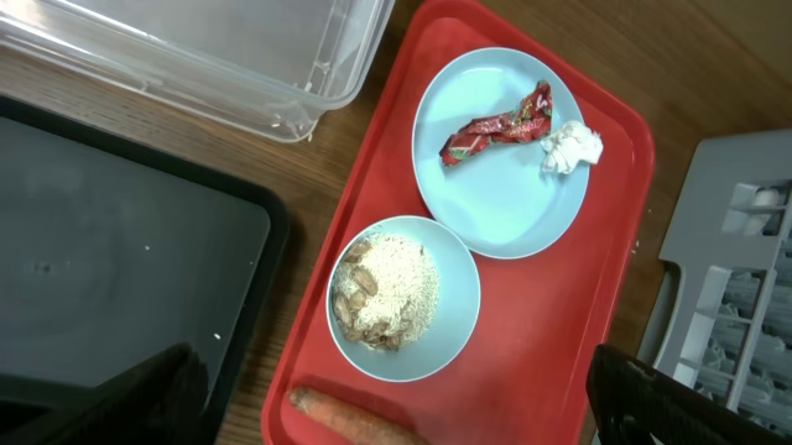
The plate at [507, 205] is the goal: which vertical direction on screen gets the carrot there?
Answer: up
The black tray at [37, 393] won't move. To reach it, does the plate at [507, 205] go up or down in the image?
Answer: down
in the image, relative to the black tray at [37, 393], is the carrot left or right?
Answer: right
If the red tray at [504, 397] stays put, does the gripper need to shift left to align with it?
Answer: no
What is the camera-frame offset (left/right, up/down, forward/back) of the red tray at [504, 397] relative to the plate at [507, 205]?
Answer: left: 0.1 in, down: 7.0 in, forward: 0.1 in
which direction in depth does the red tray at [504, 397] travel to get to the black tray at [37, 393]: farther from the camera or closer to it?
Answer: closer
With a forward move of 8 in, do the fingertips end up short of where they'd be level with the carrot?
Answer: no
